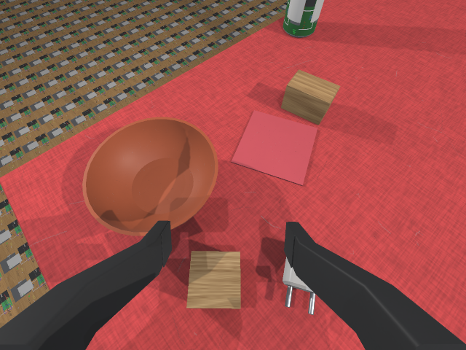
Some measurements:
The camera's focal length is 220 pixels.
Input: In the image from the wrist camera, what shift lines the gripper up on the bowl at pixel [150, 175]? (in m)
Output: left by 0.087 metres, up by 0.017 metres
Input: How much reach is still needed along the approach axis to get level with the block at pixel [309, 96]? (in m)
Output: approximately 0.130 metres
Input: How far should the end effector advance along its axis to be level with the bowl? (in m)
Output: approximately 0.102 metres
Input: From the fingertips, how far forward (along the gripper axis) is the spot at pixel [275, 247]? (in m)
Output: approximately 0.054 metres
